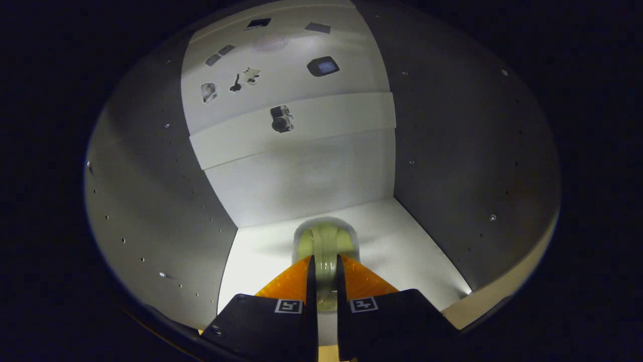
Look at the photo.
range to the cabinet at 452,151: 0.139 m
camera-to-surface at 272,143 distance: 0.224 m
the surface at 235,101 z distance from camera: 0.183 m
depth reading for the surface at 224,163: 0.223 m
